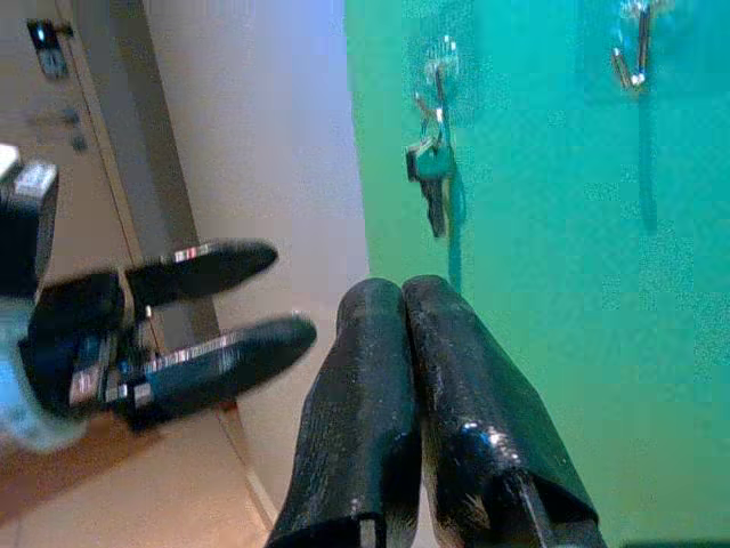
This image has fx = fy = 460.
Next: depth of the spot at (192, 146) minus depth of the spot at (686, 126). Roughly is fine. Say it as you would aloud.
Seven hundred five millimetres
Distance from the spot at (413, 103) to the spot at (192, 146)? Roughly is fine. Say it as you would aloud.
Six hundred ninety-nine millimetres
What's the distance to the spot at (167, 409) from the camera position? Roughly is fine. Say it as you would aloud.
One hundred fifty-four millimetres
